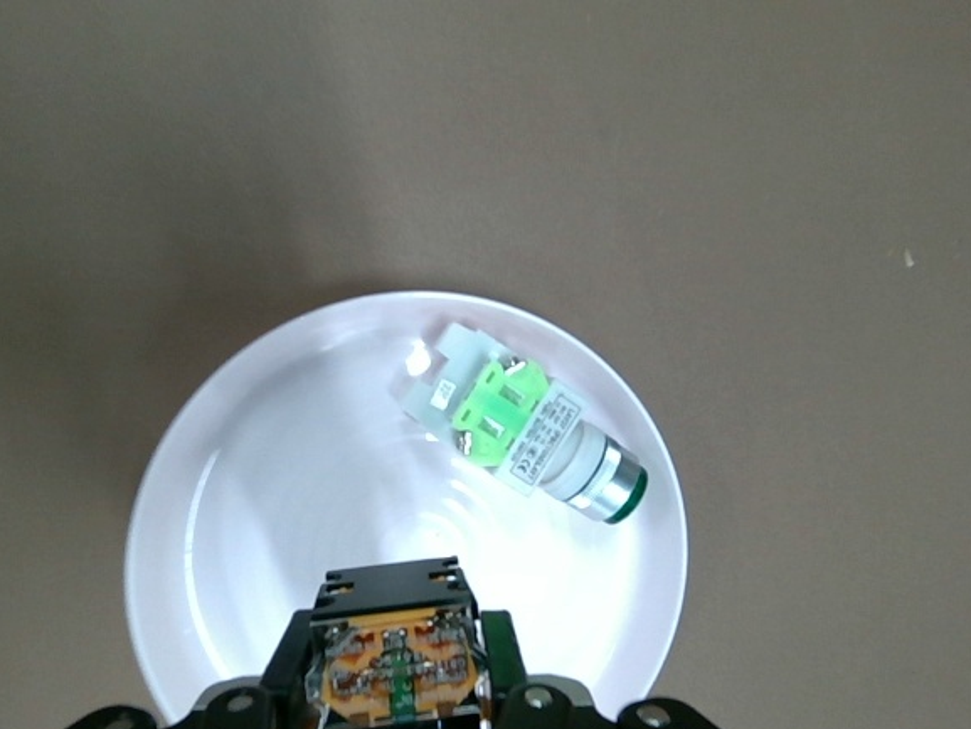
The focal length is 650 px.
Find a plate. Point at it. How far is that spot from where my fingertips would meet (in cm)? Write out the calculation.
Where the fingertips would meet: pixel (402, 644), depth: about 16.4 cm
Plate: pixel (293, 472), depth: about 22.0 cm
Ahead = object depth - fingertip depth = 22.0 - 16.4 = 5.6 cm
Right of the fingertips: about -4.0 cm
Down from the fingertips: about -3.8 cm
Straight-line distance = sqrt(ahead^2 + right^2 + down^2) = sqrt(5.6^2 + (-4.0)^2 + (-3.8)^2) = 7.9 cm
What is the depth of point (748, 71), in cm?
23.1
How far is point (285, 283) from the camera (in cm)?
21.6
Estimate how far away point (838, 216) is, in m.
0.243
